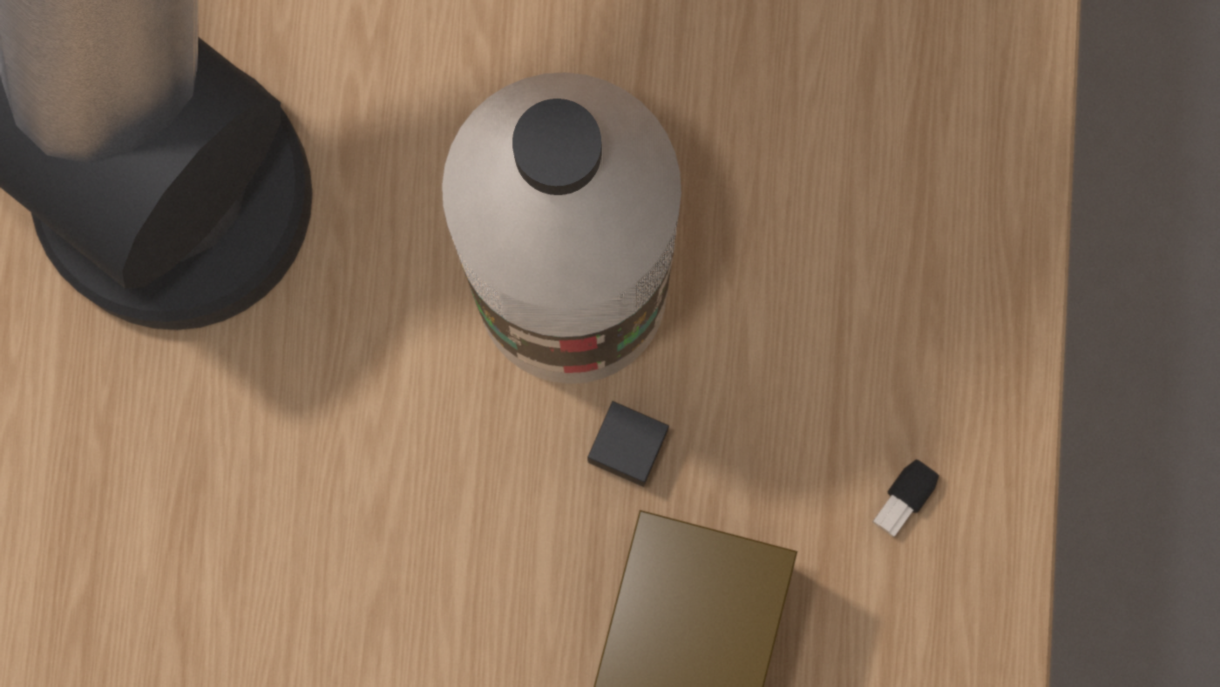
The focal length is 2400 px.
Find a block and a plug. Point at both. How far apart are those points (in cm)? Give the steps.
Block: pixel (627, 444), depth ≈ 107.6 cm
Plug: pixel (906, 496), depth ≈ 108.7 cm
Gap in the image plane ≈ 12.8 cm
Depth gap = 108.7 − 107.6 = 1.1 cm
Total distance = √(gap in the image plane² + depth gap²) = √(12.8² + 1.1²) = 12.8 cm
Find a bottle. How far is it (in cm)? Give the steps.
Location: (565, 222)
Opposite edges: (444, 211), (673, 242)
Size in pixels = √((673 − 444)² + (242 − 211)²) = 231 px
True size ≈ 8.4 cm
Depth = focal length × true size / size in pixels = 2400 × 8.4 / 231 = 87.3 cm
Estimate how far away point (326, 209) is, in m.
1.12
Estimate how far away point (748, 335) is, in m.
1.11
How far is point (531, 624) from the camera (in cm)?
109.3
